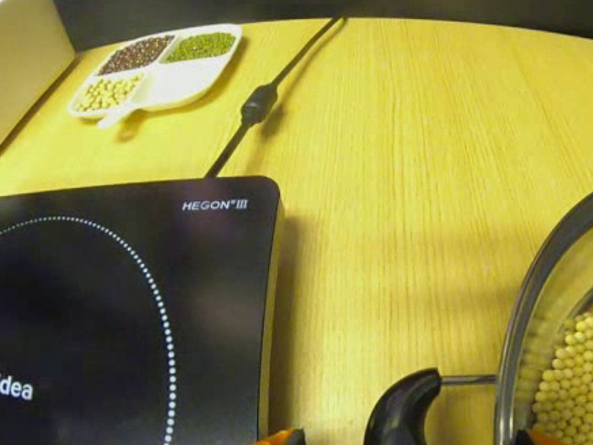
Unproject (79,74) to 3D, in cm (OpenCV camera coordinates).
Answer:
(-26.1, -19.3, 43.1)

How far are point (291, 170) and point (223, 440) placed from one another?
0.632 feet

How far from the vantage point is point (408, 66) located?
1.150 ft

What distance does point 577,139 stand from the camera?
0.902 ft

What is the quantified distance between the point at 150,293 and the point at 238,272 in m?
0.042

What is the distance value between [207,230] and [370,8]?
13.99 inches

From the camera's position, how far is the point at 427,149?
0.281m

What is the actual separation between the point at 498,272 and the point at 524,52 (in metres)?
0.288

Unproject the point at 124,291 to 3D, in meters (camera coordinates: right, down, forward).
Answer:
(-0.080, 0.033, 0.187)

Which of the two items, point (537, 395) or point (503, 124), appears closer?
point (537, 395)

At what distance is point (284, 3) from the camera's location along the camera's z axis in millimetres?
423

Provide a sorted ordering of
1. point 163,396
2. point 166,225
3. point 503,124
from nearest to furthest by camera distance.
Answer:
1. point 163,396
2. point 166,225
3. point 503,124

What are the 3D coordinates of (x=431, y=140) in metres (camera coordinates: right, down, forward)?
(0.091, -0.066, 0.286)

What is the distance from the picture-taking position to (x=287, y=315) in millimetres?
219

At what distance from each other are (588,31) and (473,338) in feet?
1.400

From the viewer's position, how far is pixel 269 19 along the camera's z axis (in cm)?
44.2

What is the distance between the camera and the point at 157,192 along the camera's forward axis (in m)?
0.223

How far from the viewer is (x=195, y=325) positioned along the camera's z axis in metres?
0.171

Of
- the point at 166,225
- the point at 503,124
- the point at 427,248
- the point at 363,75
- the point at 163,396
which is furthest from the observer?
the point at 363,75

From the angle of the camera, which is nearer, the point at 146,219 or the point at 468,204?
the point at 146,219

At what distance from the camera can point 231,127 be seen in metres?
0.320

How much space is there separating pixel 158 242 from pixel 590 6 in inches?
18.90
